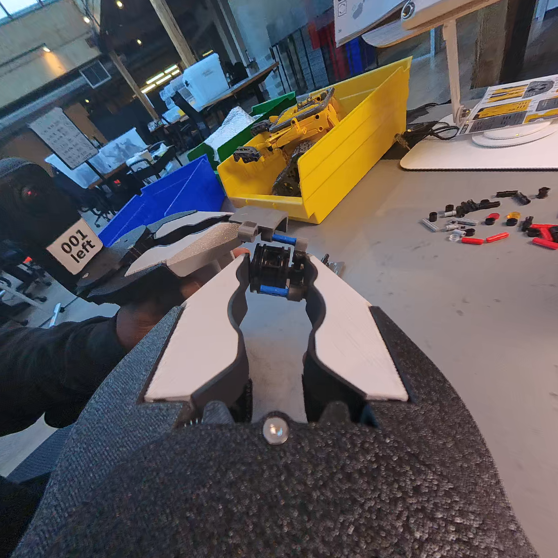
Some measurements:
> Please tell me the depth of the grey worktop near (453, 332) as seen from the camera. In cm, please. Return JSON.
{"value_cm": 18.0}
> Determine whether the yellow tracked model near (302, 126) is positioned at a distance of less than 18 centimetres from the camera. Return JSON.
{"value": false}
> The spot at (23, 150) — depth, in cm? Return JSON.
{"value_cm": 449.4}
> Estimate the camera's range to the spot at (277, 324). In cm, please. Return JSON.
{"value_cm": 25.9}
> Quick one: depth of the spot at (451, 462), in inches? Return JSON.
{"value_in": 2.0}
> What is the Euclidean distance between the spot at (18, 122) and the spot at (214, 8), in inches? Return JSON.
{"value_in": 173.3}
